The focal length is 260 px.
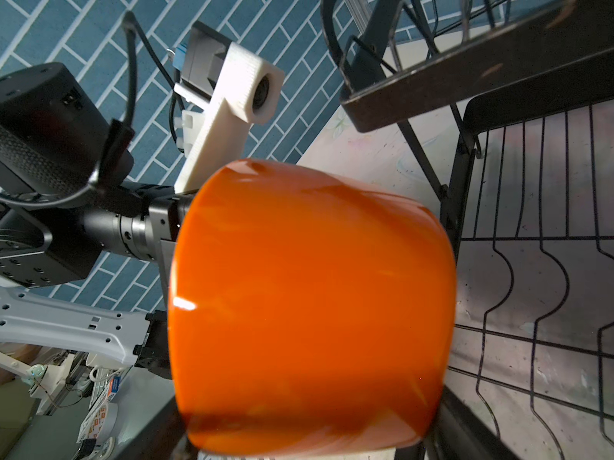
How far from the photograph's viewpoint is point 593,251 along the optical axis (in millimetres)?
221

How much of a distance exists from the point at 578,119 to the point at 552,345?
0.759ft

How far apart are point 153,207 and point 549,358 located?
31.5 cm

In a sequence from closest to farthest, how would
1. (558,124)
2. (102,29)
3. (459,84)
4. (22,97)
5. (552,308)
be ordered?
(459,84)
(22,97)
(552,308)
(558,124)
(102,29)

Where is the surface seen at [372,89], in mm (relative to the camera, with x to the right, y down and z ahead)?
(27, -53, 108)

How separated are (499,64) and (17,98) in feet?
0.66

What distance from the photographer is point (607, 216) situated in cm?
22.5

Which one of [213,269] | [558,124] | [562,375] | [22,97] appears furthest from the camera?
[558,124]

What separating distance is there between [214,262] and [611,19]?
11.3 cm

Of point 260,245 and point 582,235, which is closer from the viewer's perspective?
point 260,245

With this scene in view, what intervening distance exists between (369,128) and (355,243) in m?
0.07

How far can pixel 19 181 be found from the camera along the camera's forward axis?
0.487ft

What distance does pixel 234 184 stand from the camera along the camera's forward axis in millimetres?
71

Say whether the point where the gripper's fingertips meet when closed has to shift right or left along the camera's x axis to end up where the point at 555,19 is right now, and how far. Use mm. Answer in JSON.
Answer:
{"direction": "right", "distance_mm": 66}

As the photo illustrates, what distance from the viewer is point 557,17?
0.231 ft

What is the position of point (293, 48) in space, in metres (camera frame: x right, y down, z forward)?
(-0.031, -0.407, 0.640)

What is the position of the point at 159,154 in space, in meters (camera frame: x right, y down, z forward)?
(-0.329, -0.156, 0.584)

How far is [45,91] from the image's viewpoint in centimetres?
13.2

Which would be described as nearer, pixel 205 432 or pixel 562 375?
pixel 205 432

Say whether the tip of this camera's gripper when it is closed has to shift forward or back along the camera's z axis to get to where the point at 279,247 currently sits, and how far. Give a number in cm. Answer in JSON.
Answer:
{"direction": "back", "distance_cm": 2.9}

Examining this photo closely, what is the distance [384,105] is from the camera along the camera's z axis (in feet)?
0.36

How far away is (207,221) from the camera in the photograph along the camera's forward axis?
64 millimetres

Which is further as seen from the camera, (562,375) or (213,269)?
(562,375)

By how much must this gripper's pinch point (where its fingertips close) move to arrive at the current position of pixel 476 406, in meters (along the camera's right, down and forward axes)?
(0.150, 0.091, 0.130)

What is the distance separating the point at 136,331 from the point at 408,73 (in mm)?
430

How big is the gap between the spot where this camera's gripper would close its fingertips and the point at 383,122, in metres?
0.11

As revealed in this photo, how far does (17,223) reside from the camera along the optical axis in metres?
0.17
